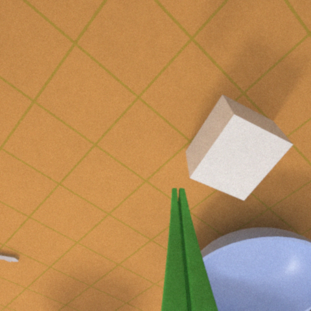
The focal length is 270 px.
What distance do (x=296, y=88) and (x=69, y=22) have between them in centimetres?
12.4

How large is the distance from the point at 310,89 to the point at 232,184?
2.70 inches

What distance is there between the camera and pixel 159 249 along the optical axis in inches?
8.67

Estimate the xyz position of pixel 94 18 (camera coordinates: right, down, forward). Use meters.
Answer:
(-0.029, -0.066, 0.131)

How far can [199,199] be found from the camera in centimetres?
19.1

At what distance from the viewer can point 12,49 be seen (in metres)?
0.139

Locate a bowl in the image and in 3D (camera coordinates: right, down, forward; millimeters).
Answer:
(268, 271), at (97, 99, 227)

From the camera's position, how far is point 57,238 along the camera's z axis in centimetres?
21.4

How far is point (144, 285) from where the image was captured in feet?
0.809

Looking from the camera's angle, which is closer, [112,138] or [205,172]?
[205,172]

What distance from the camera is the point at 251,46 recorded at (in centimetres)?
13.6

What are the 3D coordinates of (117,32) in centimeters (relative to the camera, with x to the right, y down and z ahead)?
(-1.9, -6.1, 13.4)

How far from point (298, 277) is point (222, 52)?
0.193 m

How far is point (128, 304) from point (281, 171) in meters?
0.194

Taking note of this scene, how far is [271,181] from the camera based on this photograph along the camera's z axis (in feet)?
0.595

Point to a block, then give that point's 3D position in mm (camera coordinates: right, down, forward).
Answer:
(235, 149), at (41, -3, 136)

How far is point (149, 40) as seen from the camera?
5.35 inches
